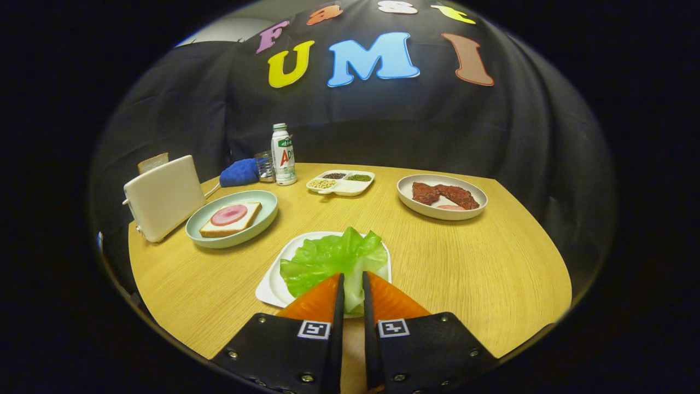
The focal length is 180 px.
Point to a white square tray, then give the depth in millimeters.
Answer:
(269, 291), 152 millimeters

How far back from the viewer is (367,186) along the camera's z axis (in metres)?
0.433

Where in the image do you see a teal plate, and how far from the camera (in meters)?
[265,219], 0.261 meters

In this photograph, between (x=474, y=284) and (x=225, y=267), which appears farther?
(x=225, y=267)

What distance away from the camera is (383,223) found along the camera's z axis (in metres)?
0.308

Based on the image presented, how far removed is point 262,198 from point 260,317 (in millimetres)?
356

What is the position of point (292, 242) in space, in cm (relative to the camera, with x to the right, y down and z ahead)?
(-8.8, 6.1, 23.5)

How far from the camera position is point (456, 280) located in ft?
0.549

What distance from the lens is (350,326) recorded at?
12.6 centimetres

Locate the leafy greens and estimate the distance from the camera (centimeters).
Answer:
(328, 257), 16.8 centimeters

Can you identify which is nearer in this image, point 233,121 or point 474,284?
point 474,284

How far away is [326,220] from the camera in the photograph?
0.322 meters

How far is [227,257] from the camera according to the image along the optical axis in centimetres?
20.6

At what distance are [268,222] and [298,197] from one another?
0.166 m

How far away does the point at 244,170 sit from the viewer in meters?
0.507

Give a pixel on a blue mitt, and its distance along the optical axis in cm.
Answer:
(239, 172), 50.0 cm

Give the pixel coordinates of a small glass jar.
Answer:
(264,166)

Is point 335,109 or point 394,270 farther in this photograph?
point 335,109

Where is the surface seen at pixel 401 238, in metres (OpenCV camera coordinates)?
(0.069, 0.060, 0.263)

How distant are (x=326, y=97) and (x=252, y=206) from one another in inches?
21.96

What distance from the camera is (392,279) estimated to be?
18.1 cm

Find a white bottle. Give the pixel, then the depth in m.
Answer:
[283,154], 0.461 m

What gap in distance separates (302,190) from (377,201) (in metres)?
0.208
